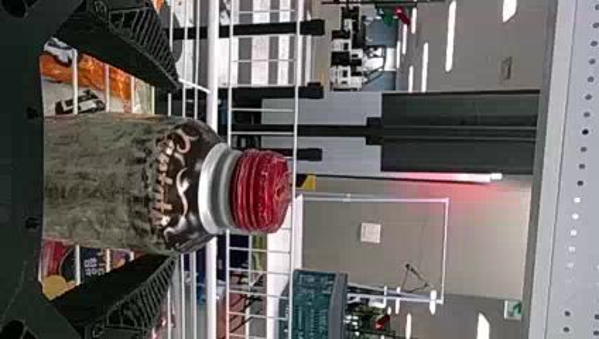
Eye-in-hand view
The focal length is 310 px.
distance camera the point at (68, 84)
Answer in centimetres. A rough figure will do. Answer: The point at (68, 84) lies at roughly 33 centimetres from the camera.
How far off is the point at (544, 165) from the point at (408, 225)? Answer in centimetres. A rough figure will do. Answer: Measured point to point, the point at (408, 225) and the point at (544, 165) are 172 centimetres apart.
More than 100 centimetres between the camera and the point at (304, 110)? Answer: Yes
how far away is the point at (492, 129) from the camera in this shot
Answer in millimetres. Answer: Looking through the camera, the point at (492, 129) is about 1160 millimetres away.
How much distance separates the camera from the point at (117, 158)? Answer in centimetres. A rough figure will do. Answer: The estimated depth of the point at (117, 158) from the camera is 12 centimetres.
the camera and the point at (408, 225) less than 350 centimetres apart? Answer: Yes
